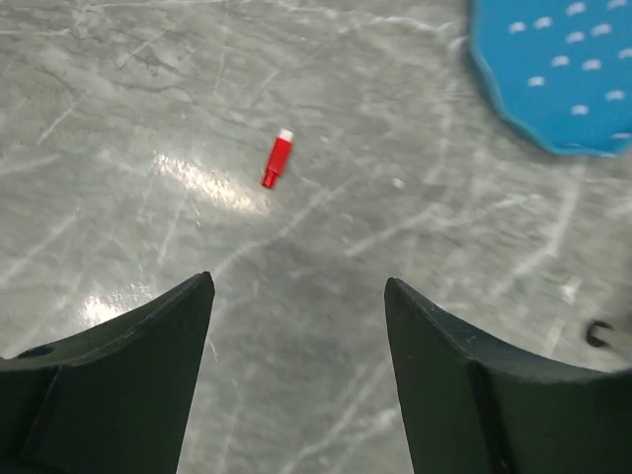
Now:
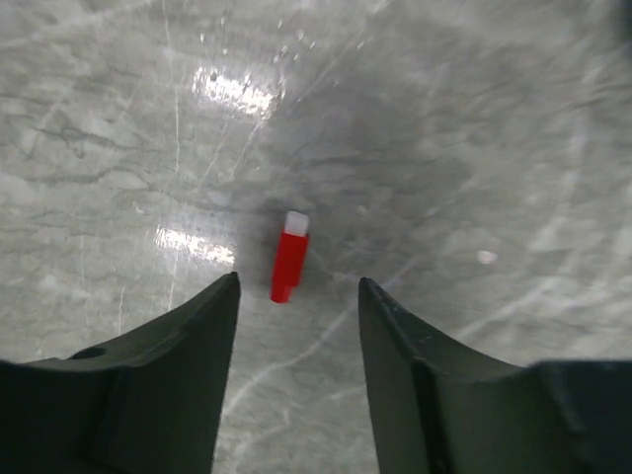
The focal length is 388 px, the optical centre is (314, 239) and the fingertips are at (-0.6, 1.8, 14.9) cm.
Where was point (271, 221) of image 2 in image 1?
[268, 137]
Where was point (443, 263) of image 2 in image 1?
[372, 182]
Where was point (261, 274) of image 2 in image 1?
[255, 171]
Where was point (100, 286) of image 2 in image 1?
[141, 163]
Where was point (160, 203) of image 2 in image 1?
[198, 113]
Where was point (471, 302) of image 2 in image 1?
[389, 213]
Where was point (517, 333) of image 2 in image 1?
[418, 240]
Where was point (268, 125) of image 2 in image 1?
[274, 80]
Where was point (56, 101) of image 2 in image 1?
[148, 40]
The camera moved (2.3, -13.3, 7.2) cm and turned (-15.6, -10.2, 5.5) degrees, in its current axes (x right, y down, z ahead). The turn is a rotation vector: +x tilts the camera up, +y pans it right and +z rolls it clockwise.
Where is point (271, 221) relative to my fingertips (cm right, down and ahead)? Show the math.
Same point in image 1: (268, 137)
Lens distortion: small
Corrected for the turn = (268, 137) rotated by (15.6, 10.2, -5.5) degrees = (320, 16)
Disparity in y = 16 − 221 = -205 px
Pixels from centre = 16 − 239 = -223 px
Depth = (focal length × move down − pixels from centre × move ahead) ÷ disparity = (388 × (-13.3) − (-223) × 7.2) ÷ (-205) = (-5160.4 − (-1605.6)) ÷ (-205) = -3554.8 ÷ (-205) = 17.3 cm
Right of the camera = (x − centre x) × depth ÷ focal length = (271 − 314) × 17.3 ÷ 388 = -1.9 cm
Down from the camera = (y − centre y) × depth ÷ focal length = (221 − 239) × 17.3 ÷ 388 = -0.8 cm
From the fingertips = (right, down, depth) − fingertips = (-1.9, -0.8, 17.3) − (-0.6, 1.8, 14.9) = (-1.3, -2.6, 2.4) cm
Would closing now pinch that exact spot? no
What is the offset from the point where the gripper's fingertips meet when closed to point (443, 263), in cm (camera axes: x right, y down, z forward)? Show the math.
Same point in image 1: (372, 182)
Lens distortion: small
Corrected for the turn = (372, 182) rotated by (15.6, 10.2, -5.5) degrees = (442, 51)
Disparity in y = 51 − 263 = -212 px
Pixels from centre = 51 − 239 = -188 px
Depth = (focal length × move down − pixels from centre × move ahead) ÷ disparity = (388 × (-13.3) − (-188) × 7.2) ÷ (-212) = (-5160.4 − (-1353.6)) ÷ (-212) = -3806.8 ÷ (-212) = 18.0 cm
Right of the camera = (x − centre x) × depth ÷ focal length = (443 − 314) × 18.0 ÷ 388 = 6.0 cm
Down from the camera = (y − centre y) × depth ÷ focal length = (263 − 239) × 18.0 ÷ 388 = 1.1 cm
From the fingertips = (right, down, depth) − fingertips = (6.0, 1.1, 18.0) − (-0.6, 1.8, 14.9) = (6.6, -0.7, 3.1) cm
Would closing now pinch that exact spot? no
